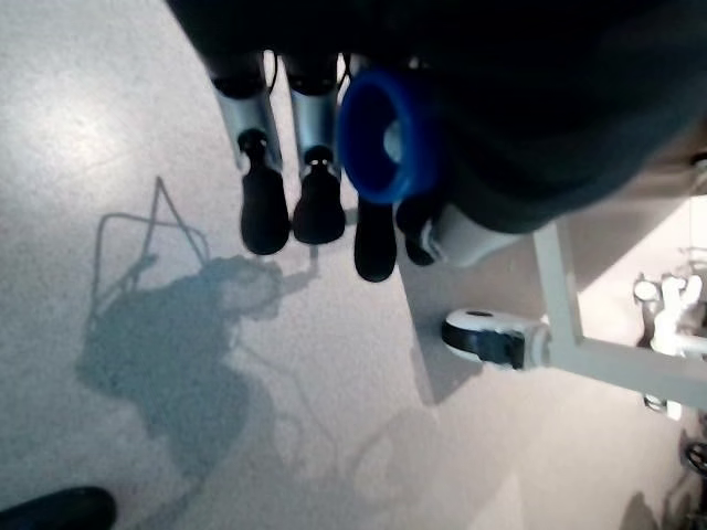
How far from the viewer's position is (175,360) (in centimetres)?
36.1

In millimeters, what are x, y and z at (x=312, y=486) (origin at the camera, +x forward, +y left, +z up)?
(442, 62, -266)

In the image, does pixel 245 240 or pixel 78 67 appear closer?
pixel 245 240

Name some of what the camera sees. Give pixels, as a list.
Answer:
- caster wheel (485,336)

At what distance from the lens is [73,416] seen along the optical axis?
316 millimetres

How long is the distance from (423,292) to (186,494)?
0.39m

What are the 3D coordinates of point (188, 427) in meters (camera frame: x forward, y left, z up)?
(0.367, 0.183, -0.158)

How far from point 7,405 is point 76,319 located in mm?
87

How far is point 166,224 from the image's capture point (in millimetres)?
354

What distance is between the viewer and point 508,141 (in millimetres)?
62

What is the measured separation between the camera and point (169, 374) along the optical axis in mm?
358

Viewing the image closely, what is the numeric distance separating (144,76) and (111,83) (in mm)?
30

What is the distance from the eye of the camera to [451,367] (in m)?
0.57

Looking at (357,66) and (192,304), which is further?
(192,304)

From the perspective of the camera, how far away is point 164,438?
35.5 cm

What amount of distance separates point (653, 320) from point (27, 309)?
4.124 feet

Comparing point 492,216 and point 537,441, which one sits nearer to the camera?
point 492,216

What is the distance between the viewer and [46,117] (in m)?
0.30
